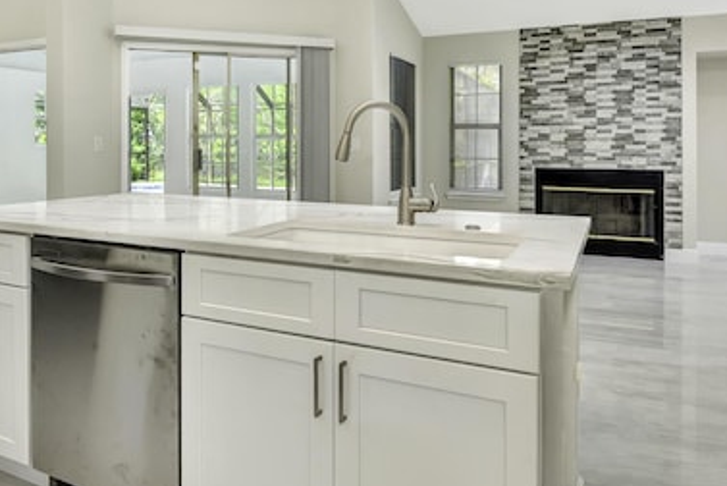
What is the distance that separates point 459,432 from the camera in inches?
56.7

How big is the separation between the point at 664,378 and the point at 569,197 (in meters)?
4.14

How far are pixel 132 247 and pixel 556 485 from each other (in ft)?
4.22

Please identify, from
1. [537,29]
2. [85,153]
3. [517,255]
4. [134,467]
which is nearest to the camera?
[517,255]

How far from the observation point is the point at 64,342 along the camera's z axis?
191 cm

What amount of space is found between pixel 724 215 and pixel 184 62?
6290mm

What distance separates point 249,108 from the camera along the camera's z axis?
6.04 meters

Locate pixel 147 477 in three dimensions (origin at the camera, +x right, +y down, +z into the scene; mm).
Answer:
(-624, 669, 1837)

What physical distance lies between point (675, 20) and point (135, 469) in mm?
6724

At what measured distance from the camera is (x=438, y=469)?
147 centimetres

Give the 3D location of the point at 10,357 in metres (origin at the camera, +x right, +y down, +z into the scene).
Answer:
(-1.17, 0.38, 2.03)

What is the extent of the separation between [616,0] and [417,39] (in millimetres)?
2040

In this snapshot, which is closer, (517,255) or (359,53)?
(517,255)

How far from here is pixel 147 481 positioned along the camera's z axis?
1.84 metres

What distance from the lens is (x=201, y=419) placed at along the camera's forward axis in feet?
5.66

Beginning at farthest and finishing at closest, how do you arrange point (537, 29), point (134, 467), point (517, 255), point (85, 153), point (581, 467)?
point (537, 29)
point (85, 153)
point (581, 467)
point (134, 467)
point (517, 255)

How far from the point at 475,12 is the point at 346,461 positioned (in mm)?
6101

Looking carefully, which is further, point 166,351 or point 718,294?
point 718,294

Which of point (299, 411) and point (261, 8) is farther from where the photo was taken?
point (261, 8)

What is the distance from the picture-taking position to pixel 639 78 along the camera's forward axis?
6.82 m

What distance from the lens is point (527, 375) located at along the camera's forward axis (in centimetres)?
137

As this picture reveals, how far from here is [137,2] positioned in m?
5.06

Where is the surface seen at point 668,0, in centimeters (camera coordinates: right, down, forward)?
(288, -232, 626)
